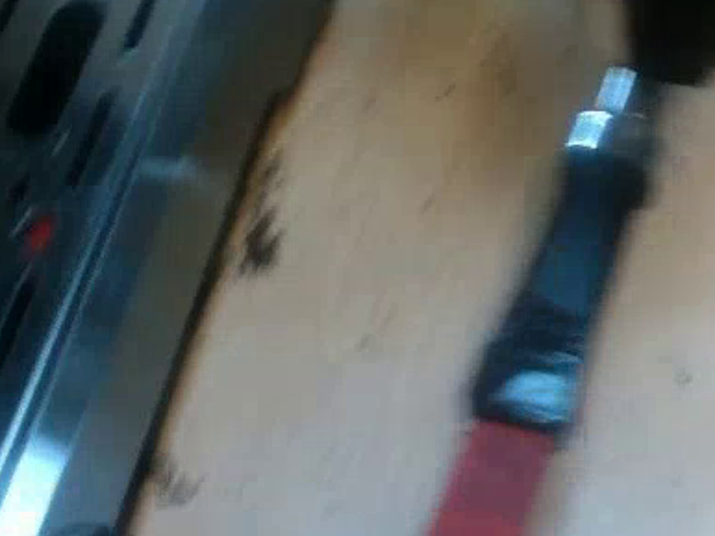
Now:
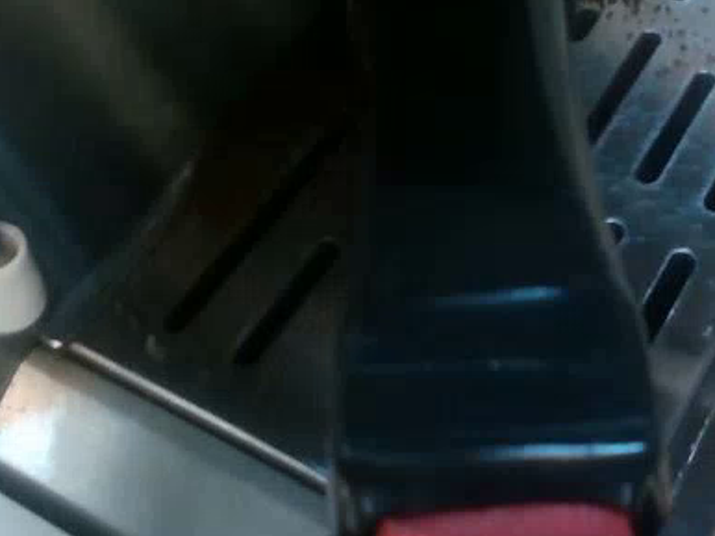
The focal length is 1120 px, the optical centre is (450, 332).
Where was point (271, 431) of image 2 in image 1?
out of view
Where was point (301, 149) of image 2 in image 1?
out of view
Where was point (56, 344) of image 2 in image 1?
out of view
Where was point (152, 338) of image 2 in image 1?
out of view
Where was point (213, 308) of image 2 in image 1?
out of view
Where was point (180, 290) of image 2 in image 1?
out of view
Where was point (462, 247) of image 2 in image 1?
out of view
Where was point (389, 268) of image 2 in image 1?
out of view
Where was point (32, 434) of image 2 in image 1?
out of view
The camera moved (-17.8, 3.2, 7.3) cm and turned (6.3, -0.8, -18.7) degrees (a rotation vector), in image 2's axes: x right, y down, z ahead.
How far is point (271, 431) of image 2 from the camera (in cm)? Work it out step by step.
Match in image 1: out of view, so can't triangulate
Depth by eye: about 20.5 cm
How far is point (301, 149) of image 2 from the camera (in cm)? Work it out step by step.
Match in image 1: out of view, so can't triangulate
Depth by eye: about 24.1 cm
